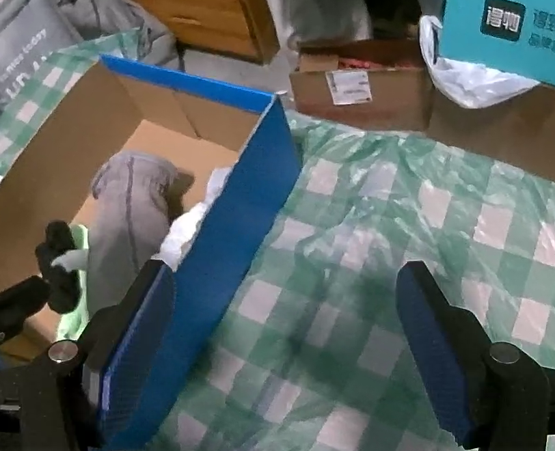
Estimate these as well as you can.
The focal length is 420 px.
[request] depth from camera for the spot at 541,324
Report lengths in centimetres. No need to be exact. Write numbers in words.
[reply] thirty centimetres
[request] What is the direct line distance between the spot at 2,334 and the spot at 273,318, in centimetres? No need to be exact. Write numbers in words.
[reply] twenty-three centimetres
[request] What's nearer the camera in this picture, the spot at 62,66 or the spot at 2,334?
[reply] the spot at 2,334
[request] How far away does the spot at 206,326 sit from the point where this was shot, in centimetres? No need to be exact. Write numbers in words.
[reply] thirty-four centimetres
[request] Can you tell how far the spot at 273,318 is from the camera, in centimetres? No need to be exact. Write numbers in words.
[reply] thirty-four centimetres
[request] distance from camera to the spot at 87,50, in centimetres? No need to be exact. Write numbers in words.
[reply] sixty centimetres
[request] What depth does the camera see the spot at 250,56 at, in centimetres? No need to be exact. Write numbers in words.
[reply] ninety-four centimetres
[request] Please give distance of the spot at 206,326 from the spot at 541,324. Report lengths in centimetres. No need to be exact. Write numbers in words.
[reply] twenty-eight centimetres
